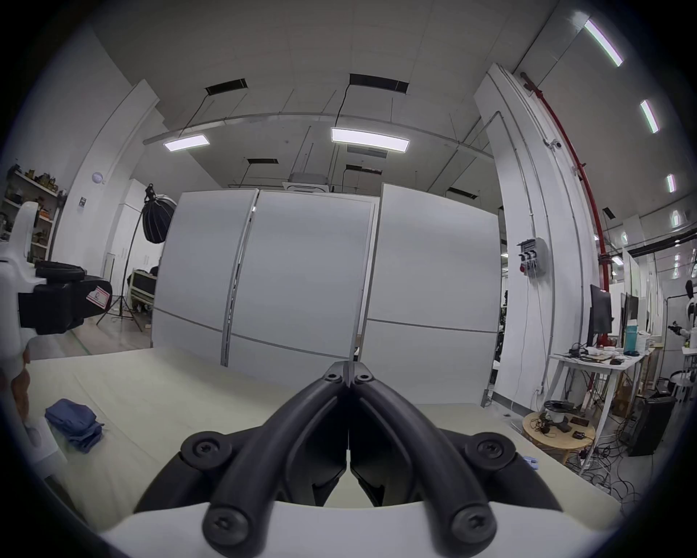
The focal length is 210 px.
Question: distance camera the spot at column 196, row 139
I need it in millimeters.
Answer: About 2594 mm.

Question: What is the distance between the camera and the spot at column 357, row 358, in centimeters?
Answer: About 141.8 cm.

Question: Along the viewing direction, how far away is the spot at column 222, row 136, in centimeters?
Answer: About 474.0 cm.

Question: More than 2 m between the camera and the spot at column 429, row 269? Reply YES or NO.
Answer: NO.

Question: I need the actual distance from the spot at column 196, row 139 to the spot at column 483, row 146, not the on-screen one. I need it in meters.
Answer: About 5.875 m.

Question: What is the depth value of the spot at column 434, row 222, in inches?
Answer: About 60.7 in.

